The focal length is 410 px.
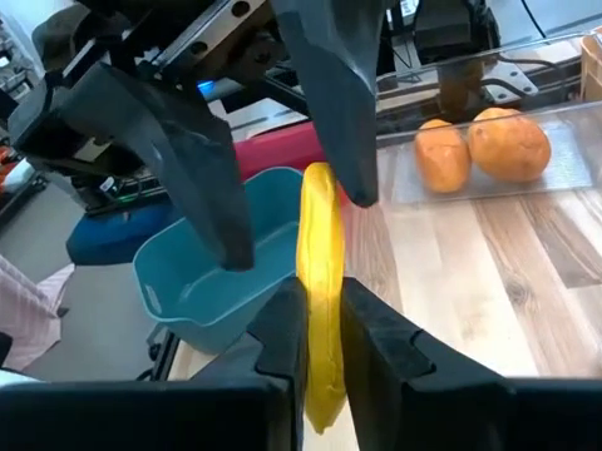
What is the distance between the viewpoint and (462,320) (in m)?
0.349

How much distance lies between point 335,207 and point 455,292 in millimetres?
301

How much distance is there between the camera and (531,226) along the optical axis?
40.3cm

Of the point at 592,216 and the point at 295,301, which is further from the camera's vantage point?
the point at 592,216

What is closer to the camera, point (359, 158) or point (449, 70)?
point (359, 158)

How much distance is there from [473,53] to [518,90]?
0.079 m

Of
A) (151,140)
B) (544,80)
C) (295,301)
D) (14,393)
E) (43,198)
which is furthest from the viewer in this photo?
(43,198)

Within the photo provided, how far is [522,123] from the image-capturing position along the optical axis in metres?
0.393

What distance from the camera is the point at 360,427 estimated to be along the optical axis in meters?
0.086

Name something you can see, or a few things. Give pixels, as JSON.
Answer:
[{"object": "teal basket", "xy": [213, 271]}]

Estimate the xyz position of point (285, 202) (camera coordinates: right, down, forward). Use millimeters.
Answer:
(-20, -28, 498)

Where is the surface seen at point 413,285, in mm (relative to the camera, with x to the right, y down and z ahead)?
(106, 57, 392)

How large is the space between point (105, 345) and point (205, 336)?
1613 millimetres

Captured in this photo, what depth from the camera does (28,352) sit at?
185.2 centimetres

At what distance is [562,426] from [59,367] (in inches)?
81.99

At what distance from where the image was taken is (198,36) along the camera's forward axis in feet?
0.450

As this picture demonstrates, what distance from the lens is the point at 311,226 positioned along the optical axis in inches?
4.11

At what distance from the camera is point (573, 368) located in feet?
0.962
